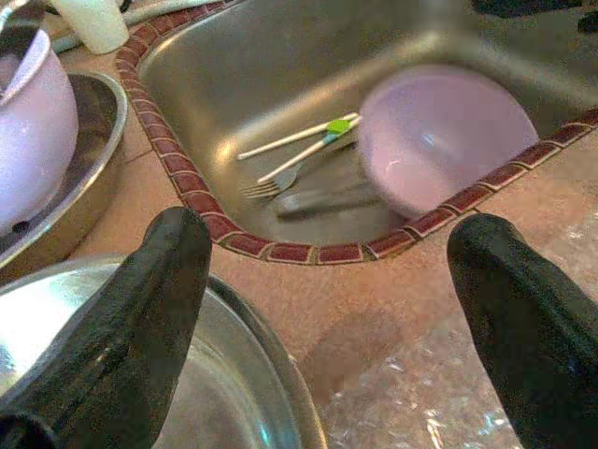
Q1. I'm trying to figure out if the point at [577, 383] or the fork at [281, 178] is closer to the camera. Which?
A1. The point at [577, 383] is closer to the camera.

